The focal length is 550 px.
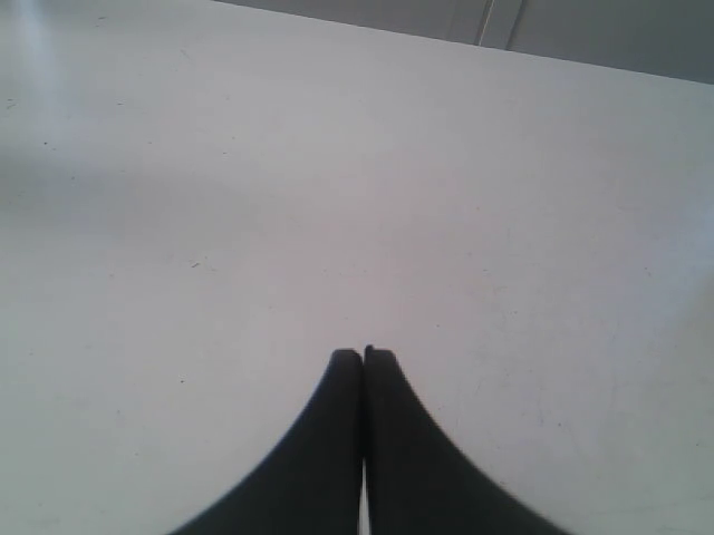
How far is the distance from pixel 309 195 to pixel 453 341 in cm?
15.4

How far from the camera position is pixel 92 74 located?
485 mm

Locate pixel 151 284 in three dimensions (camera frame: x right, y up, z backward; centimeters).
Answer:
(-11.4, -2.3, -30.8)

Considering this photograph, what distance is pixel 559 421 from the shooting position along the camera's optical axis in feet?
0.933

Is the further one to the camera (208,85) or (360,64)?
(360,64)

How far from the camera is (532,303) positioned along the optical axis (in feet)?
1.153

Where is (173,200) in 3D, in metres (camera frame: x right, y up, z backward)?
(-0.122, 0.029, -0.369)

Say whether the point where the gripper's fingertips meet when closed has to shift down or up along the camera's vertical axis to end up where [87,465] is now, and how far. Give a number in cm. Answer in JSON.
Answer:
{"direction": "down", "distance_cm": 6.0}

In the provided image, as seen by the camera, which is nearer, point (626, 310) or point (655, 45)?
point (626, 310)

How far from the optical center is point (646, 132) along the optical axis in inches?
23.27

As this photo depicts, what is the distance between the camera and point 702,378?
326 mm

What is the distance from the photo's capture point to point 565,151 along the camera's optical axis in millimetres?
526

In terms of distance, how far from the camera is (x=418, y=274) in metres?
0.353

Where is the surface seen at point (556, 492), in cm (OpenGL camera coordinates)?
(9.2, -11.4, -25.4)

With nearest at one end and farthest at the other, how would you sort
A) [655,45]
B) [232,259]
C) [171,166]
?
[232,259] < [171,166] < [655,45]

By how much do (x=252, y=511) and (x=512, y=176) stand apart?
17.49 inches

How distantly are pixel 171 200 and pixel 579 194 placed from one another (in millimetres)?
328

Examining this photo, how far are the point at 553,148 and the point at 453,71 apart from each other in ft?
0.560

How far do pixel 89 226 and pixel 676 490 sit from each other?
1.140 feet

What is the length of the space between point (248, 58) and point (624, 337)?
1.428 feet

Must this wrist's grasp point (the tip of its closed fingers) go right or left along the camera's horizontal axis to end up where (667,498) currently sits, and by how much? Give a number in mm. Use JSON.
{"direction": "right", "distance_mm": 146}

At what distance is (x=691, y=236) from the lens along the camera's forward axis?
1.453ft

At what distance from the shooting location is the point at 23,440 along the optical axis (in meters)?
0.231

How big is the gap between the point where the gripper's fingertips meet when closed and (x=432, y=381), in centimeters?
17.9

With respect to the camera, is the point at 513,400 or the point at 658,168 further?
the point at 658,168

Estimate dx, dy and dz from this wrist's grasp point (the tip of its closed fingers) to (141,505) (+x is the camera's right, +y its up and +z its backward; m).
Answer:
(-0.086, -0.072, -0.099)

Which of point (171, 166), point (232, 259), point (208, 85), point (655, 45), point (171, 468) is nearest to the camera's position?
point (171, 468)
